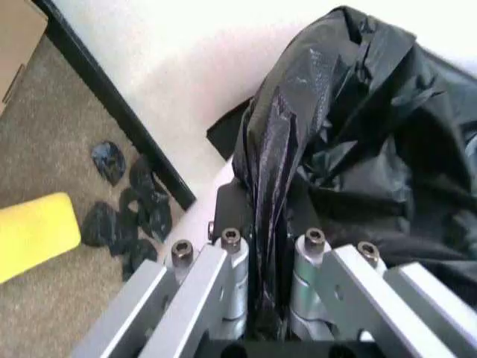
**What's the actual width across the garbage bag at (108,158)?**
About 5.0 cm across.

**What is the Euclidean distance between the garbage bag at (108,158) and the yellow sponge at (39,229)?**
That's roughly 14.6 cm.

